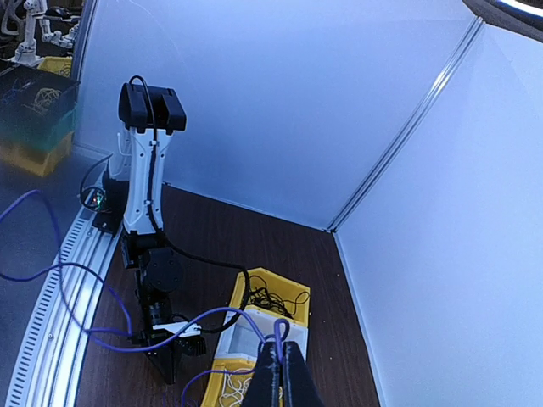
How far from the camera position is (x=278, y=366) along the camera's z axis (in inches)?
3.04

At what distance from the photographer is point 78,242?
1.846ft

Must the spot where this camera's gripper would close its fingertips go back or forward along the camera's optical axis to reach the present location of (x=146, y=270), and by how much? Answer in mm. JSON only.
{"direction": "forward", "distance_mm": 284}

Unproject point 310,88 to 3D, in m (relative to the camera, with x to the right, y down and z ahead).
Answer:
(0.100, -0.320, 0.770)

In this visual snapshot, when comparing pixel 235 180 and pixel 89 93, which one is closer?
pixel 89 93

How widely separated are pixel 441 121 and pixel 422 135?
0.081 metres

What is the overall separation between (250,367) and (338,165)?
691mm

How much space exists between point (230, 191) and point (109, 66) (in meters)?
0.555

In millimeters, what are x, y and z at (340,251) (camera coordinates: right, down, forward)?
(237, 181, 1021)

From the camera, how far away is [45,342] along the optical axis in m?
0.373

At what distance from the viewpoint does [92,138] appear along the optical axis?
2.553ft

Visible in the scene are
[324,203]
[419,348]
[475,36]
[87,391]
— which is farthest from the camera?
[324,203]

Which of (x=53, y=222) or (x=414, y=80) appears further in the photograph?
(x=414, y=80)

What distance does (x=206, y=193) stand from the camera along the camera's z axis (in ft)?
3.120

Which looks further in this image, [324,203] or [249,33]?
[324,203]

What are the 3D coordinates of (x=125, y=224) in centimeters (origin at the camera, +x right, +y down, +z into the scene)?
(-25.1, 3.8, 43.6)

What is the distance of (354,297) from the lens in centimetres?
87.3

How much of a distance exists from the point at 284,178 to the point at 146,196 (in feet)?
1.958

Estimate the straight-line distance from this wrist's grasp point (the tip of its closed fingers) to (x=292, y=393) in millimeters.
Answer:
31

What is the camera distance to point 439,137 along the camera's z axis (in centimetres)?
74.4

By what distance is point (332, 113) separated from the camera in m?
0.826

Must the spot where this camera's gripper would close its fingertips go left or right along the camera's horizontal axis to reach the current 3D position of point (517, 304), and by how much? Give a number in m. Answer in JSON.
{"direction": "right", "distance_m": 0.491}

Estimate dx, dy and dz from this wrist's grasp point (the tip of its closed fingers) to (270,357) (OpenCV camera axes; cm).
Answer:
(-0.3, -0.7, -1.2)

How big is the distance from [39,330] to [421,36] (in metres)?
1.179

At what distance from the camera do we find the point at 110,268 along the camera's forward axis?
569 millimetres

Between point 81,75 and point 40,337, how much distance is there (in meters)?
0.686

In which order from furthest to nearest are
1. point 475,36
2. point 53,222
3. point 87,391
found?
point 475,36 → point 53,222 → point 87,391
